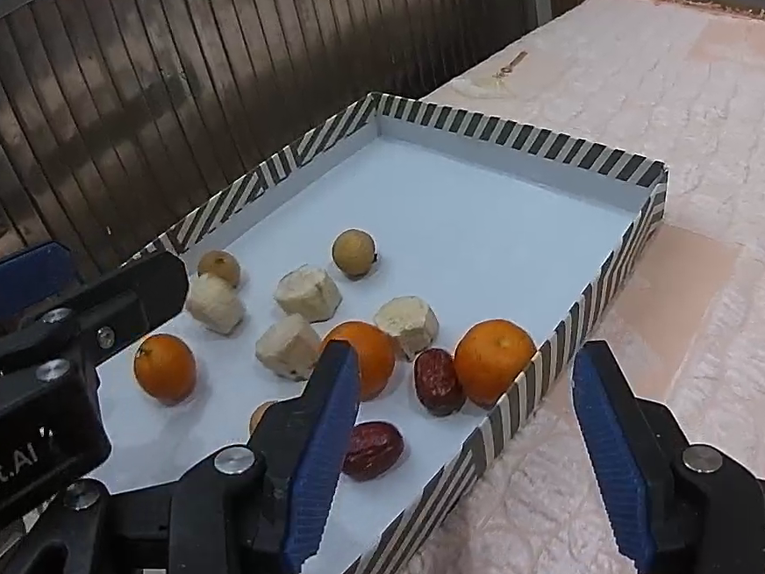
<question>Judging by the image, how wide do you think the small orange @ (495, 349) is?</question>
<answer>Best guess: 3.2 cm.</answer>
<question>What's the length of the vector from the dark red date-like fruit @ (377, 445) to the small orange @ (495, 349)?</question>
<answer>That's roughly 5.8 cm.</answer>
